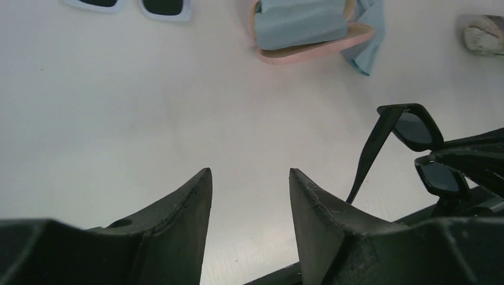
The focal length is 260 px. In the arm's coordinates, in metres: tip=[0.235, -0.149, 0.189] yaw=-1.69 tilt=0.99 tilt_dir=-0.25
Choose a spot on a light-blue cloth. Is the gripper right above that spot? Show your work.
Light-blue cloth: pixel (359, 54)
Spot straight below the gripper: (222, 171)
Gap right in the image ≈ 0.189 m
Gap up in the image ≈ 0.164 m
Image right, in the arm's axes = (cos(yaw), sin(yaw)) = (cos(-1.69), sin(-1.69)) = (-0.119, -0.993)
Image up, in the arm's axes = (-sin(yaw), cos(yaw)) = (0.993, -0.119)
Move = gap right · image right + gap up · image up = 0.189 · (-0.119, -0.993) + 0.164 · (0.993, -0.119) = (0.140, -0.207) m
Target = tip + move = (0.235, -0.149) + (0.140, -0.207) = (0.375, -0.356) m
Length of the move = √(0.140² + (-0.207)²) = 0.250 m
Lined up (within 0.02 m)? 0.250 ≥ 0.02, so no
